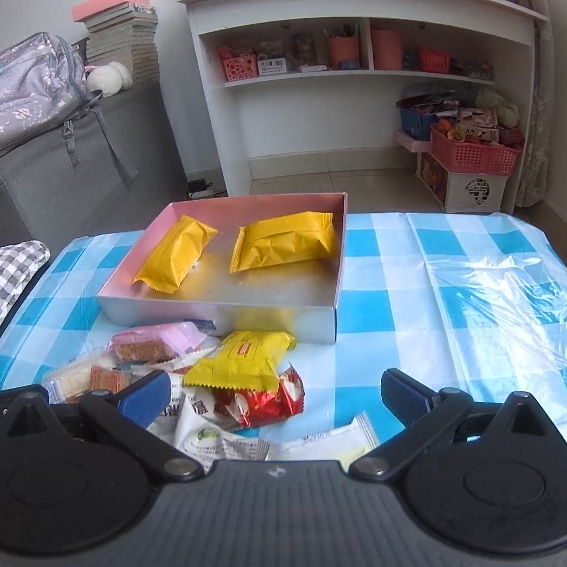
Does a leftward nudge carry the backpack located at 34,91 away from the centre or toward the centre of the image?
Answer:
away from the centre
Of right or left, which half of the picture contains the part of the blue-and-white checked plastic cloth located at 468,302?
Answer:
right
